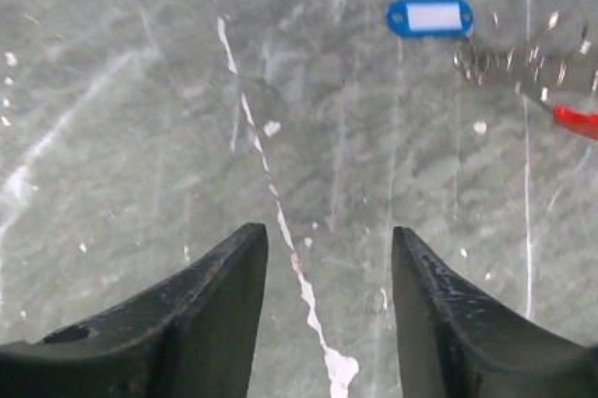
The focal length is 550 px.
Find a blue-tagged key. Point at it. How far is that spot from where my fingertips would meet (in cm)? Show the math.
Where the fingertips would meet: at (355, 241), depth ≈ 14.9 cm
Blue-tagged key: at (412, 16), depth ≈ 29.3 cm
Forward = object depth − fingertip depth = 29.3 − 14.9 = 14.4 cm
Right of the fingertips ≈ 3.2 cm
Down from the fingertips ≈ -10.3 cm
Straight-line distance = √(forward² + right² + down²) = √(14.4² + 3.2² + (-10.3)²) = 18.0 cm
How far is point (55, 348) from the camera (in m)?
0.067
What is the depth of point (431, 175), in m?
0.289
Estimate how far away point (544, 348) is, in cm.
7.2
